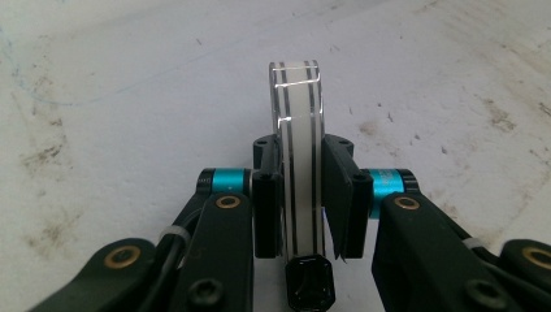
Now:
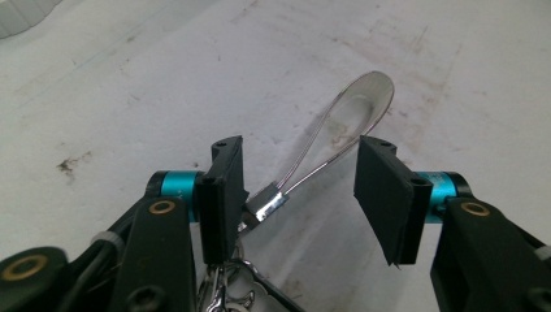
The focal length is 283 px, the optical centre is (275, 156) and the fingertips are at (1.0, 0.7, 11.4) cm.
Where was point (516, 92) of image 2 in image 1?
out of view
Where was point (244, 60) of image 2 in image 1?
[422, 43]
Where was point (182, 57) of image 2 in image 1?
[373, 29]
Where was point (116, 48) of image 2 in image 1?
[323, 11]
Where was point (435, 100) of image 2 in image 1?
out of view
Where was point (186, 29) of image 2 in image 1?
[377, 10]
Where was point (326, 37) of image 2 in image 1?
[496, 42]
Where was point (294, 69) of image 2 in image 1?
[464, 59]
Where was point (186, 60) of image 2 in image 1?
[375, 32]
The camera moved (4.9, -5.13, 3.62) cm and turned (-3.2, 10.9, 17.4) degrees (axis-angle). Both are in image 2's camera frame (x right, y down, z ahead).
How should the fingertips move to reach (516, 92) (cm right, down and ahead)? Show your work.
Same point in image 1: out of view, so can't triangulate
Depth ≈ 15.9 cm
Right of the camera ≈ 13.7 cm
Down from the camera ≈ -3.6 cm
Offset = (right, down, depth) − fingertips = (13.7, -3.6, 15.9) − (1.0, 0.7, 11.4) = (12.7, -4.3, 4.5) cm
Between the fingers? no
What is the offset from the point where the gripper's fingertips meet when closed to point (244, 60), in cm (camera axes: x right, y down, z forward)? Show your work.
Same point in image 1: (422, 43)
Lens distortion: small
Corrected for the turn = (422, 43) rotated by (3.2, -10.9, -17.4) degrees = (323, 3)
Disparity in x = 323 − 244 = 79 px
Pixels from centre = 323 − 275 = 48 px
Depth = (focal length × move right − pixels from centre × move ahead) / disparity = (283 × 4.9 − 48 × 3.62) / 79 = (1386.7 − 173.76) / 79 = 1212.94 / 79 = 15.4 cm
Right of the camera = (x − centre x) × depth / focal length = (244 − 275) × 15.4 / 283 = -1.7 cm
Down from the camera = (y − centre y) × depth / focal length = (60 − 156) × 15.4 / 283 = -5.2 cm
Offset = (right, down, depth) − fingertips = (-1.7, -5.2, 15.4) − (1.0, 0.7, 11.4) = (-2.7, -5.9, 4.0) cm
Between the fingers? no
